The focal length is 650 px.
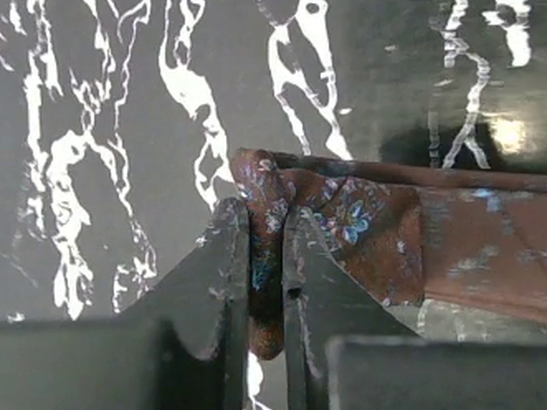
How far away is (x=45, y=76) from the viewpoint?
0.996ft

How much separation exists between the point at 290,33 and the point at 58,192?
147 millimetres

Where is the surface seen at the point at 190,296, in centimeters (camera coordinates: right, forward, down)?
(-1.2, 9.4, 1.3)

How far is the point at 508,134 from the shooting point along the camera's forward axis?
186 millimetres

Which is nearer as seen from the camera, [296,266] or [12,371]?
[12,371]

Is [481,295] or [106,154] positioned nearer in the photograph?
[481,295]

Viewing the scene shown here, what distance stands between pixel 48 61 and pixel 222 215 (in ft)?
0.656

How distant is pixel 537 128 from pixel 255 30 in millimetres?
105

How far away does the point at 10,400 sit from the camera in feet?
0.110

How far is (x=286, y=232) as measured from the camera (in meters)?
0.129

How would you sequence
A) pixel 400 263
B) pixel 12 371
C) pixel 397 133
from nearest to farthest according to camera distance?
pixel 12 371, pixel 400 263, pixel 397 133

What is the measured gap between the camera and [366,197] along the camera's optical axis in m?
0.161

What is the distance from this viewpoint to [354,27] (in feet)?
0.687

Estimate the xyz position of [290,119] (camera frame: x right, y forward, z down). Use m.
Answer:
(0.006, 0.229, -0.031)

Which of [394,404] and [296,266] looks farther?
[296,266]

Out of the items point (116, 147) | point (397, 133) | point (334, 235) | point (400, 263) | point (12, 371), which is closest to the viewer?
point (12, 371)

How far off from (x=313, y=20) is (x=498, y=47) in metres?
0.064

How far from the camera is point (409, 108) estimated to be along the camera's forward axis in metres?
0.203

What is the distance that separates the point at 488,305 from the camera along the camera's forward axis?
0.613 feet

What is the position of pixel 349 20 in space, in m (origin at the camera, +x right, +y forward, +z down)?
(0.025, 0.210, -0.062)

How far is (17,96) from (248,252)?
0.240m

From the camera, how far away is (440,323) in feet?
0.681

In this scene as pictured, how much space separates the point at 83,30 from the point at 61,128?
0.047 meters
